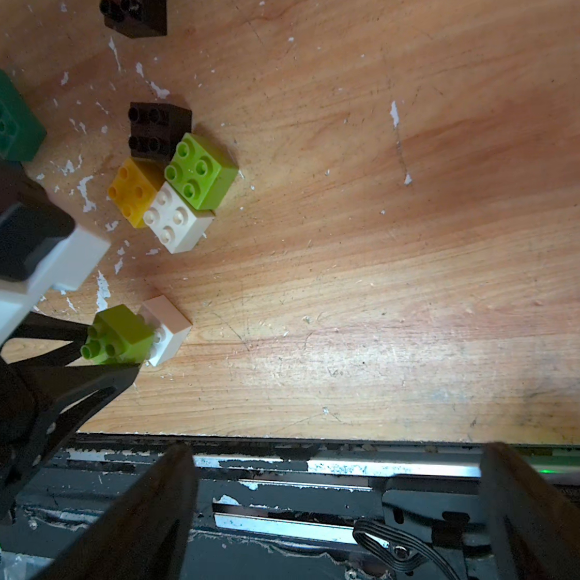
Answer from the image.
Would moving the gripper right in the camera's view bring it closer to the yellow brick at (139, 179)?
no
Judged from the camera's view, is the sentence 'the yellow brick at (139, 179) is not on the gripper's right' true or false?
true
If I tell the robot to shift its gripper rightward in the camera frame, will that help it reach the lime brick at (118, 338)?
no
